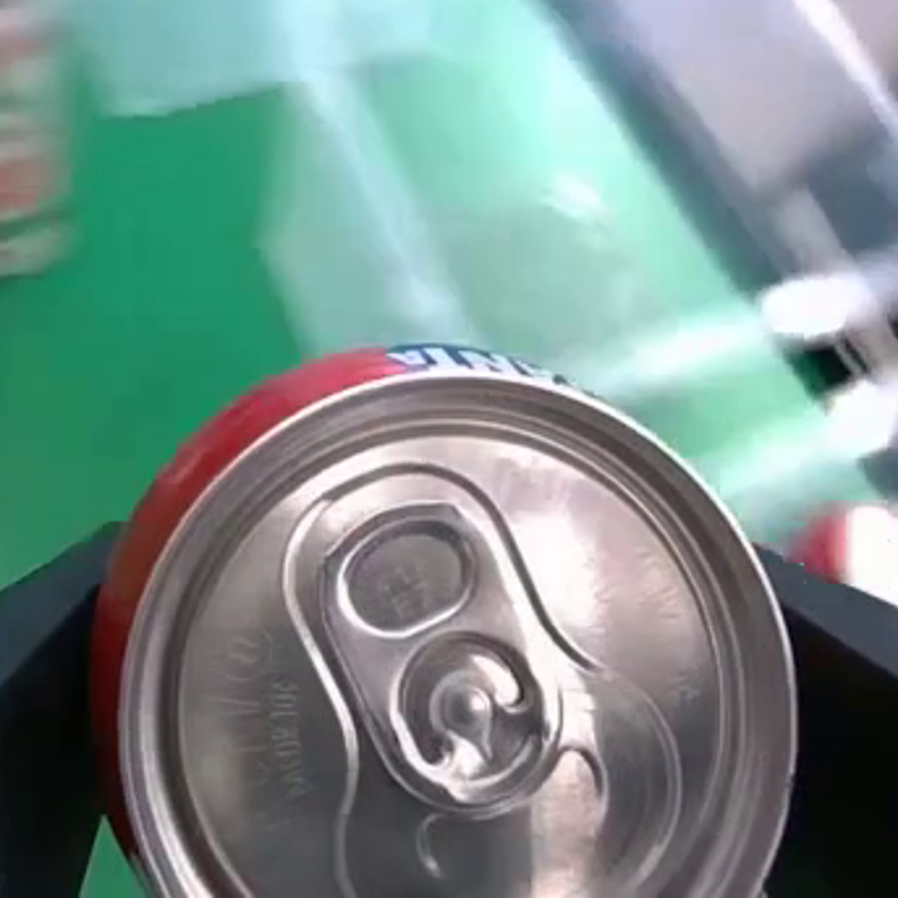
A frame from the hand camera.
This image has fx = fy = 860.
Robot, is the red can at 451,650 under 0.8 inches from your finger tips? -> No.
